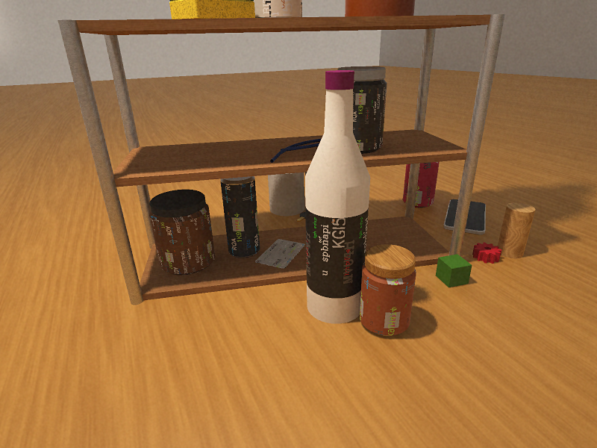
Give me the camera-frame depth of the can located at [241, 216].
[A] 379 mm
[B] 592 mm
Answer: B
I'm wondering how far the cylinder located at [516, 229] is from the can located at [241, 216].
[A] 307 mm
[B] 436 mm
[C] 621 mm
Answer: B
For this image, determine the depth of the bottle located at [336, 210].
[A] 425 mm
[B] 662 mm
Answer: A
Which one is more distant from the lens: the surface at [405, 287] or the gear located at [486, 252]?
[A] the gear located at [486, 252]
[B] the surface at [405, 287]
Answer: A
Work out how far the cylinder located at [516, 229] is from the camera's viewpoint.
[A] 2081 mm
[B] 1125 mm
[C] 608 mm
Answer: C
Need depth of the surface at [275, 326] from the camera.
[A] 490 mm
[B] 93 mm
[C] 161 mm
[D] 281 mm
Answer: A
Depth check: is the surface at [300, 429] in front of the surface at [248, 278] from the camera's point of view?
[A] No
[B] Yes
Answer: B
